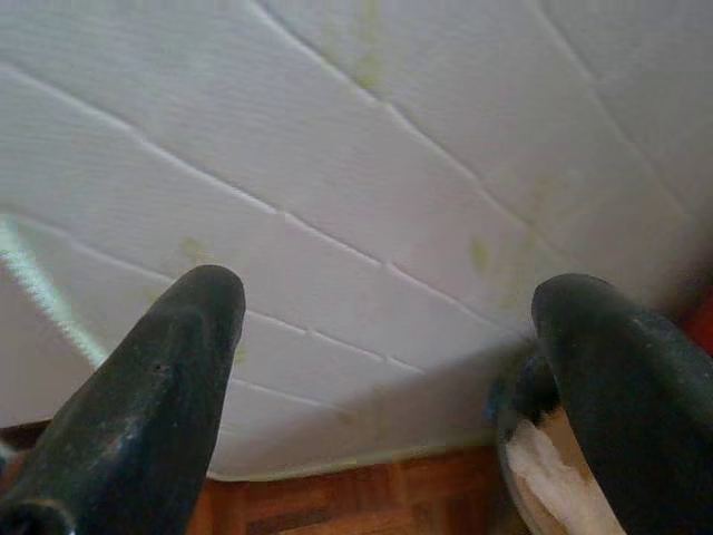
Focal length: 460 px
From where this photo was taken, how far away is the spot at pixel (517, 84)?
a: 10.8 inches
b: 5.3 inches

a

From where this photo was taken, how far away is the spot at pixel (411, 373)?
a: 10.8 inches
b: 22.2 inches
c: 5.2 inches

b

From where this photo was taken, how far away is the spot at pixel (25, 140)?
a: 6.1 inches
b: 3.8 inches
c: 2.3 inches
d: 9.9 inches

d

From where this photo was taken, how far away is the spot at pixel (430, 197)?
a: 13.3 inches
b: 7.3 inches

a

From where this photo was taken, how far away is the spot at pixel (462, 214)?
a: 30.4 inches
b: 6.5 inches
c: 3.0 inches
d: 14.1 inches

d

